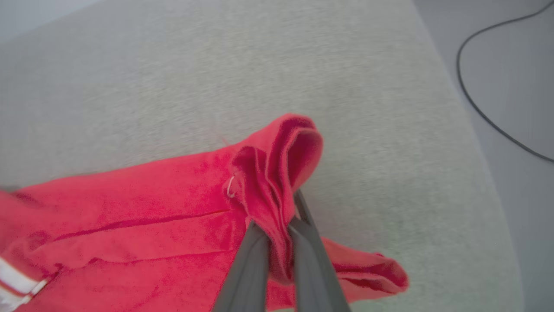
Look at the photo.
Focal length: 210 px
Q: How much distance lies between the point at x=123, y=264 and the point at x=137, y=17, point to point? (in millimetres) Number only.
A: 307
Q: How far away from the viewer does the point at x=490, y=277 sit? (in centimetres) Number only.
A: 15.4
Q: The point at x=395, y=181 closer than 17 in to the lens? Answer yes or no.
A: Yes.
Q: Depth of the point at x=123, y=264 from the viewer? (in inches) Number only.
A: 6.2
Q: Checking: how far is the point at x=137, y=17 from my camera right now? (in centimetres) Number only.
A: 28.4
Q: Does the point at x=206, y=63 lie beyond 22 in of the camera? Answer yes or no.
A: No.
